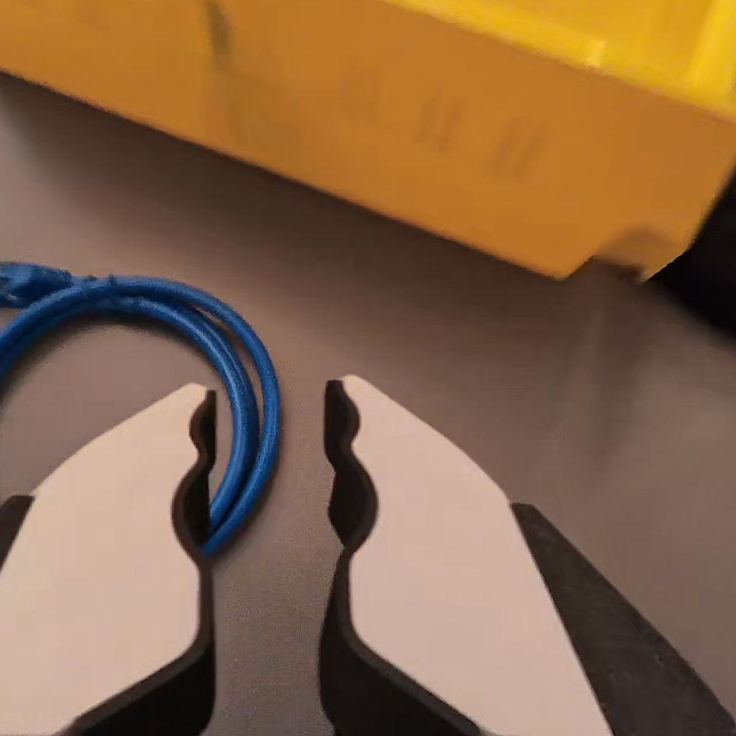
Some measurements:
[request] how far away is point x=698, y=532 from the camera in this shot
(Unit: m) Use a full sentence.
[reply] The range from the camera to point x=698, y=532 is 0.230 metres.
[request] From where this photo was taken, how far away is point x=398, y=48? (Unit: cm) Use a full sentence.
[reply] Point x=398, y=48 is at a depth of 17.1 centimetres.
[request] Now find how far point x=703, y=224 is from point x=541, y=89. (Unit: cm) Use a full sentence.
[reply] The distance from point x=541, y=89 to point x=703, y=224 is 11.0 centimetres.
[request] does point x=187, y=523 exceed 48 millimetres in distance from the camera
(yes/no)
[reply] yes
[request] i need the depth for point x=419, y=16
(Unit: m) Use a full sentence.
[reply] From the lens, point x=419, y=16 is about 0.160 metres away.
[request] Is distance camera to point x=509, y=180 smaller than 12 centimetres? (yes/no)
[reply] no
